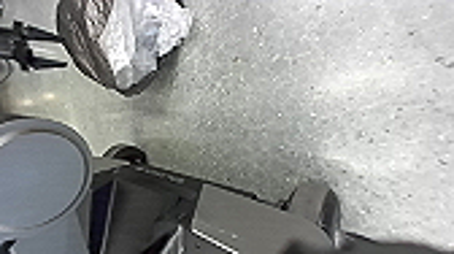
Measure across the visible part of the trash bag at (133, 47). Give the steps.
Actual span ≈ 29.5 cm
Opposite edges: (66, 47), (174, 47)
Apparent span = 174 - 66 = 108 px
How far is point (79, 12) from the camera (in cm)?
55.2
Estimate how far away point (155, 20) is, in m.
0.592
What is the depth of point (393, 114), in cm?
41.1
